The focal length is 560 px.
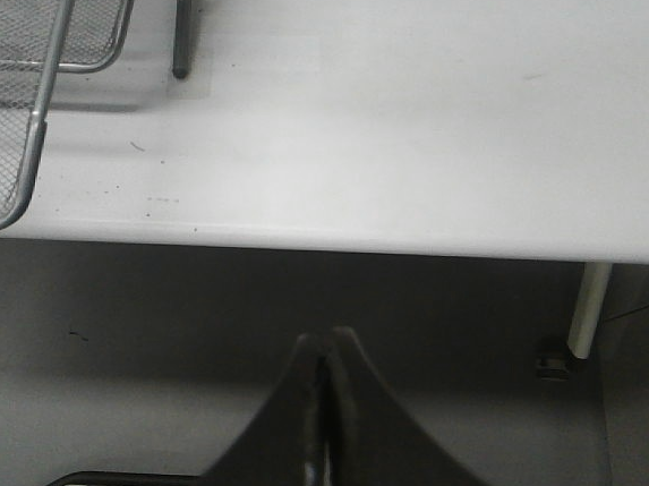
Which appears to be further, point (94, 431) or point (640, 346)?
point (94, 431)

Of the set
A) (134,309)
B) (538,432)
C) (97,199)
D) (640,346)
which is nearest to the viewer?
(97,199)

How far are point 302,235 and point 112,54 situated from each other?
0.516 feet

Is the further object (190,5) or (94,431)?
(94,431)

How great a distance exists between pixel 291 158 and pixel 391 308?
707mm

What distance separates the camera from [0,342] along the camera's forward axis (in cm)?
103.6

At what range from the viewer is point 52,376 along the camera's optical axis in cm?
101.7

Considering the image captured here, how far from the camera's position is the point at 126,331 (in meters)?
1.04

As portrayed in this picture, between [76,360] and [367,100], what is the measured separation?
0.86m

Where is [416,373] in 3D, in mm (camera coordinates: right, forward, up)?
(163, 1003, -231)

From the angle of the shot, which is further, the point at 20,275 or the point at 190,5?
the point at 20,275

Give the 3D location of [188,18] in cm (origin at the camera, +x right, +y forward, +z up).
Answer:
(-9.5, 38.6, 15.7)

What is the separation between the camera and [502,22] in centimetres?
39.4

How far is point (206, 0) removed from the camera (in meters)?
0.40

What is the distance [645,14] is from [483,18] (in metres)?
0.12

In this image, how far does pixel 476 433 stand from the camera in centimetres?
97.3

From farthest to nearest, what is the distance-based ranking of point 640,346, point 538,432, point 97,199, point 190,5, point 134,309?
point 134,309
point 538,432
point 640,346
point 190,5
point 97,199

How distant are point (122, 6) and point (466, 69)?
0.737 ft

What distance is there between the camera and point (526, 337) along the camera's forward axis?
1007 mm

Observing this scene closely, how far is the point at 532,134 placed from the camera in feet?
1.21

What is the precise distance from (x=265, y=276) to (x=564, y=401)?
56.6cm

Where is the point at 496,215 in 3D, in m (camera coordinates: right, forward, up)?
(0.109, 0.353, 0.017)

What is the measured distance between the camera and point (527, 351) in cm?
100.1
